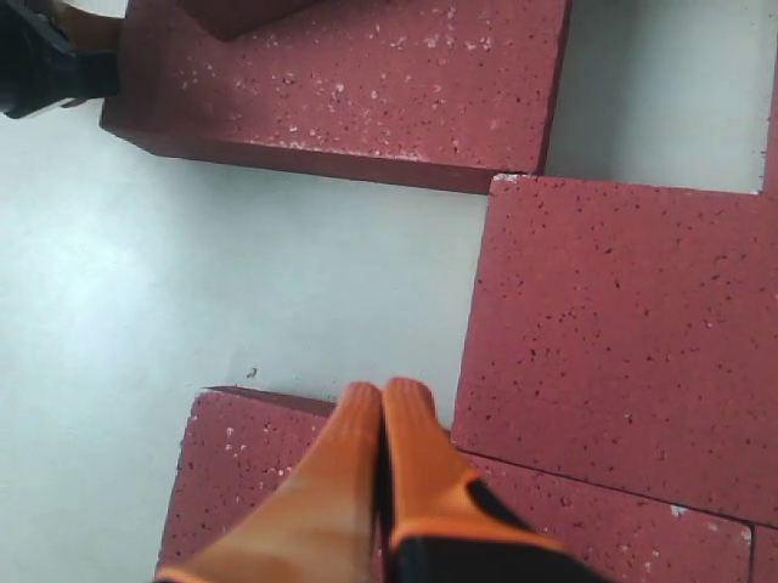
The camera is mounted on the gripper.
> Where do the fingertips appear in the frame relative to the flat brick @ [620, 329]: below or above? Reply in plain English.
In the frame, the fingertips are below the flat brick @ [620, 329].
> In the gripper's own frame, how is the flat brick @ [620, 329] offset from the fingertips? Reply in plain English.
Move 94 mm right, 35 mm down and 111 mm forward.
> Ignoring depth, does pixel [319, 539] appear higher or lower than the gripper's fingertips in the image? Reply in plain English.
Pixel [319, 539] is lower in the image.
